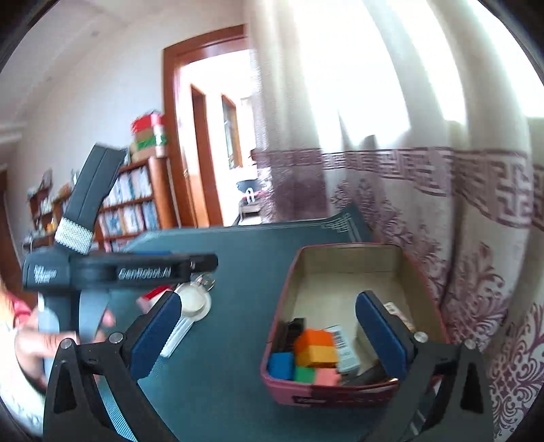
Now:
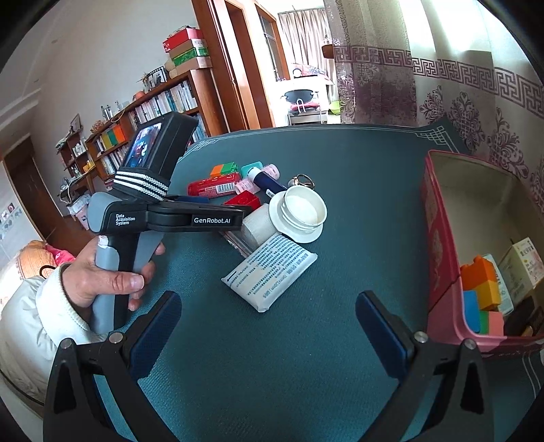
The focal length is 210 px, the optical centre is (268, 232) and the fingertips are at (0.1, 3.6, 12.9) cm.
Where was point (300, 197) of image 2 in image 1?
[186, 291]
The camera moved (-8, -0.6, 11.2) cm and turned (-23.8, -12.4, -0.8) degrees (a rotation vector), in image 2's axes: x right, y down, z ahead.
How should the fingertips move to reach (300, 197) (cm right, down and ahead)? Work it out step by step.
Match in image 1: (186, 291)
Lens distortion: too large to triangulate
Estimated depth ≈ 22.7 cm
Right of the camera = (x - centre x) · depth / focal length = (300 - 268) · 22.7 / 210 = 3.5 cm
Down from the camera = (y - centre y) · depth / focal length = (197 - 232) · 22.7 / 210 = -3.8 cm
From the fingertips = (right, down, depth) - fingertips = (3.5, -3.8, 22.7) - (0.1, 3.6, 12.9) = (3.4, -7.4, 9.8) cm
Between the fingers? no
